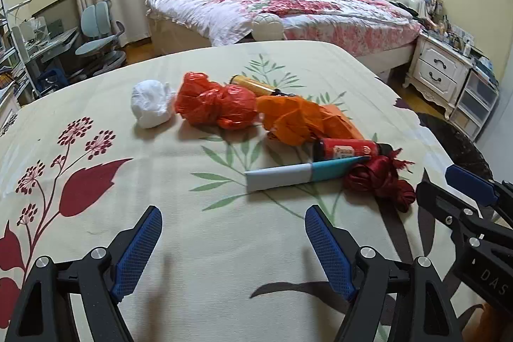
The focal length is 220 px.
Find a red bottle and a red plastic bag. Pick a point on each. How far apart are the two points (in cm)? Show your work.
Red bottle: pixel (326, 148), depth ~ 14.6 cm
Red plastic bag: pixel (203, 102), depth ~ 18.0 cm
Gap across the image ~ 10.0 cm
Depth gap = 18.0 - 14.6 = 3.4 cm
Straight-line distance = sqrt(gap across the image**2 + depth gap**2) = sqrt(10.0**2 + 3.4**2) = 10.6 cm
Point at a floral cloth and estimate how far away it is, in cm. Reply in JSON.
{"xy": [354, 19], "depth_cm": 72.0}
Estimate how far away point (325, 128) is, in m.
0.180
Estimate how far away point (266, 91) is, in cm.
20.0
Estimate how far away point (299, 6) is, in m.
0.638
